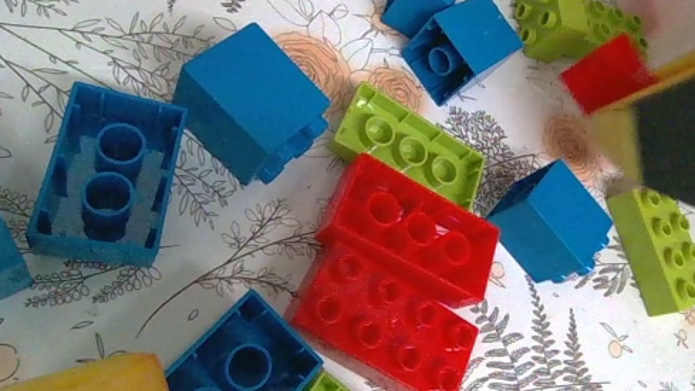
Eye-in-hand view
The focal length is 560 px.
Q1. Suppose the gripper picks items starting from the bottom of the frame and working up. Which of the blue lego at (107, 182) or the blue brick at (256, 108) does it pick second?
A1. The blue brick.

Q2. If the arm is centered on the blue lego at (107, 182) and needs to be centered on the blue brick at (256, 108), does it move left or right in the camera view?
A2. Right.

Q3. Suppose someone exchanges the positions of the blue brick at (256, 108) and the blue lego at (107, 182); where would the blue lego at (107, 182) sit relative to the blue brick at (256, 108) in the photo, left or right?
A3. Right.

